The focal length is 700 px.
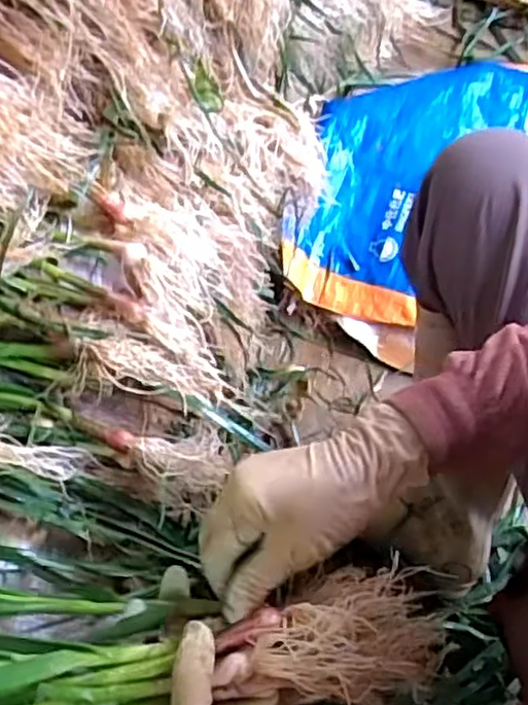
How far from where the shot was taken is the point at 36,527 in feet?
1.75

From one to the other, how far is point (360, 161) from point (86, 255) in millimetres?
536

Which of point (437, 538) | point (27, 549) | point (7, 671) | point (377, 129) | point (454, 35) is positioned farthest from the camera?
point (454, 35)

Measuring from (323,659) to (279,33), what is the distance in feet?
2.05

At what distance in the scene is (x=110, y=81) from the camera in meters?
0.60

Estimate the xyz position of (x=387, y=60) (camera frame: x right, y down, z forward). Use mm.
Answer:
(204, -473, 1189)

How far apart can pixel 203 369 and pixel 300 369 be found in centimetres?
36.0

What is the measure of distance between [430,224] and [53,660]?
1.395 feet

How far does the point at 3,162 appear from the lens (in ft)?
1.71

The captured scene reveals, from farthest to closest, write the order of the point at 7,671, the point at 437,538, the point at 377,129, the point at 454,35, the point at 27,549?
1. the point at 454,35
2. the point at 377,129
3. the point at 437,538
4. the point at 27,549
5. the point at 7,671

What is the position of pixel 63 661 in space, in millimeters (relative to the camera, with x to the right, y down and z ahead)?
(-109, 168, 372)

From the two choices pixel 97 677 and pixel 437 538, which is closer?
pixel 97 677

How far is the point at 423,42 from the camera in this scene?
119.9cm

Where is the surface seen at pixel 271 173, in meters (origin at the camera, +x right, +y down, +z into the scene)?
(0.009, -0.181, 0.740)

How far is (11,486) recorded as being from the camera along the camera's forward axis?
529 millimetres

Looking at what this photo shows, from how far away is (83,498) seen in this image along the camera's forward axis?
561mm

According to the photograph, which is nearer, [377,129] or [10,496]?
[10,496]

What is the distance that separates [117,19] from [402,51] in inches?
29.67

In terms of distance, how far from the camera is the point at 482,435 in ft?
1.27

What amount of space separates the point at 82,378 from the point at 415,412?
0.849ft

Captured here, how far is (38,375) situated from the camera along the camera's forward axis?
0.55 m

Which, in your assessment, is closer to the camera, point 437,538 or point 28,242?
point 28,242

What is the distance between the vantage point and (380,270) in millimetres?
925
